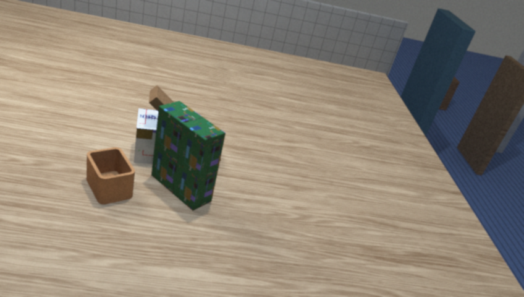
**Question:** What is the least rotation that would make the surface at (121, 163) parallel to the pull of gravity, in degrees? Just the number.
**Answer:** 0

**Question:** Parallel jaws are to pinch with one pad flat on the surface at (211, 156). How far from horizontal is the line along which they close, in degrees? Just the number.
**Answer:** 0

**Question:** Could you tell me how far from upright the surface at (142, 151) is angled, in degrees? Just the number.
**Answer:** 0

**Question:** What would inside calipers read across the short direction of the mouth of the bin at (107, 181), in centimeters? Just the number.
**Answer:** 4.4

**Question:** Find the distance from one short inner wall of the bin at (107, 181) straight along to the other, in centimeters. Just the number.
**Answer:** 6.2

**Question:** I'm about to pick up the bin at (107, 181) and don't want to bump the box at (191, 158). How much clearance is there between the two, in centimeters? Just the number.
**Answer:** 4.4

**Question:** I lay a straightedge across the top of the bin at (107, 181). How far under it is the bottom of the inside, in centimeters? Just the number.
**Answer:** 4.3

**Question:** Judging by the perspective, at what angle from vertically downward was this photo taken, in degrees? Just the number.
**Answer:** 58

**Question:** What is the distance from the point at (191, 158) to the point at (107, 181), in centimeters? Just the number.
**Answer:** 12.1

